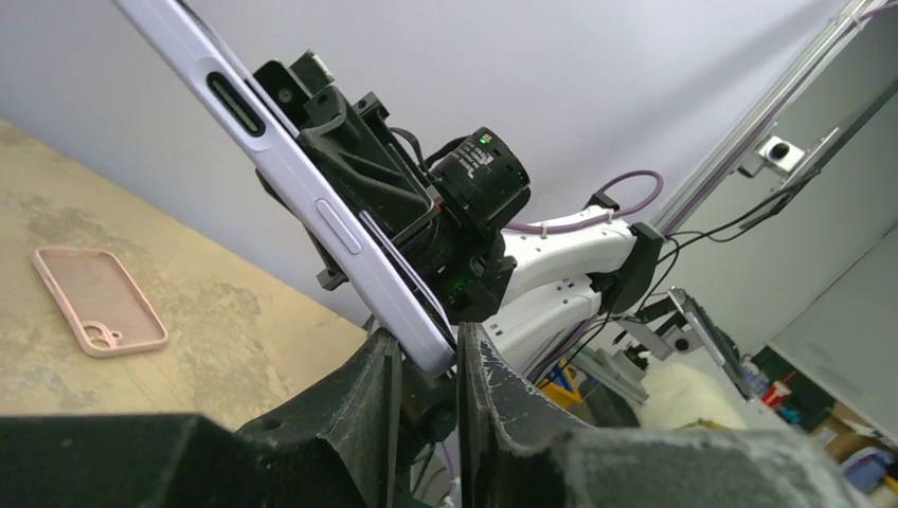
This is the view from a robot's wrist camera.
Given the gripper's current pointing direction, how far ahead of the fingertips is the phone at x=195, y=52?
Roughly 32 mm.
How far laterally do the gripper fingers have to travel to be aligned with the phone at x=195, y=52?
Left 57 mm.
